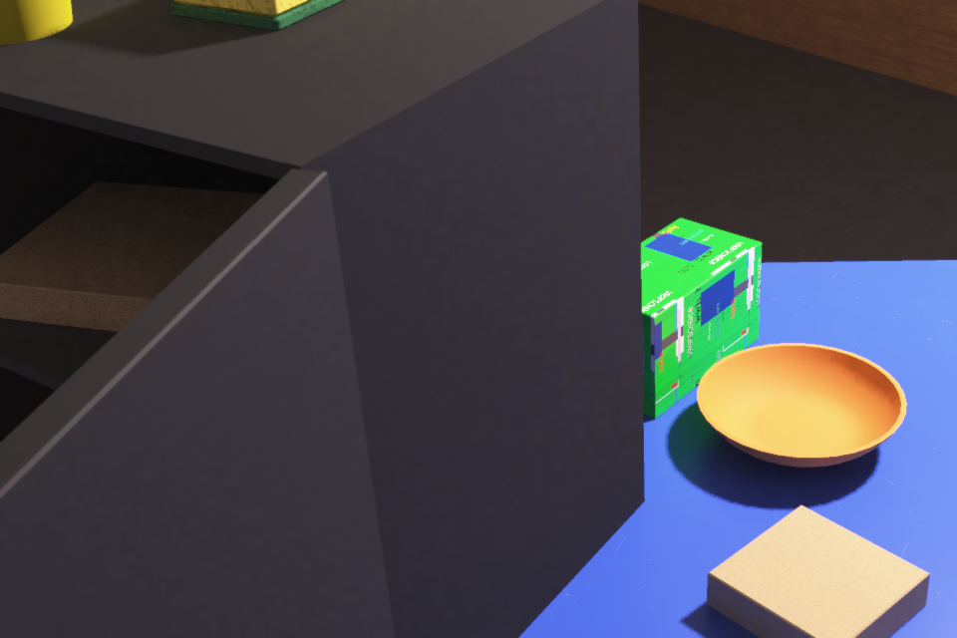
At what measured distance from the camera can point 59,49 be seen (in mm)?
591

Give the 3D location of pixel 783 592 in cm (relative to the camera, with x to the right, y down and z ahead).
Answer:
(15.2, 13.7, 66.1)

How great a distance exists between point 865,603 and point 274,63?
0.38 m

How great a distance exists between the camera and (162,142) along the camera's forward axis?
0.50 m

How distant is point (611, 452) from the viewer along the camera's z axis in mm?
714

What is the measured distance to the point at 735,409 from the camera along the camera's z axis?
0.83 metres

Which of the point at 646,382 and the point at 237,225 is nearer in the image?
the point at 237,225

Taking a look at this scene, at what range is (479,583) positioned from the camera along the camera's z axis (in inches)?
24.88

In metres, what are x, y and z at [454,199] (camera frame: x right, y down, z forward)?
(-0.010, -0.048, 0.536)

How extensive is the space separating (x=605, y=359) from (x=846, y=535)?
159 mm

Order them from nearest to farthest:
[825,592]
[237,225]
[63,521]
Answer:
[63,521]
[237,225]
[825,592]

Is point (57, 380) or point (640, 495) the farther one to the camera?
point (640, 495)

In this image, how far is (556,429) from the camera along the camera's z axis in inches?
25.85

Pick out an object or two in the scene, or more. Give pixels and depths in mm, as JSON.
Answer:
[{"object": "box", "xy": [816, 583], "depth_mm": 665}]

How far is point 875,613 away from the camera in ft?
2.11

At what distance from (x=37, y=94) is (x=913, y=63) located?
284.6cm

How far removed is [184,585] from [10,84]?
26.5 cm

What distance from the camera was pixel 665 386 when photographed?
0.83 metres
